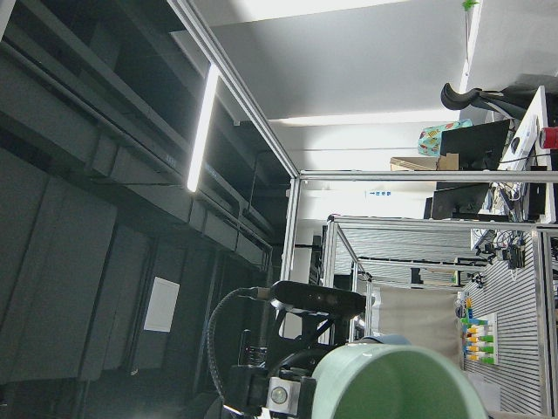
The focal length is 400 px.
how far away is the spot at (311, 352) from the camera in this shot 34.4 centimetres
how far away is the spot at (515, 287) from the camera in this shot 197.8 centimetres
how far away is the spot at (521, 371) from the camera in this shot 184.3 centimetres
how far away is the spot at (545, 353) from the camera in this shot 151.3 centimetres
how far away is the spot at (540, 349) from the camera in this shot 153.3 centimetres
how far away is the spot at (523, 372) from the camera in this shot 181.1 centimetres
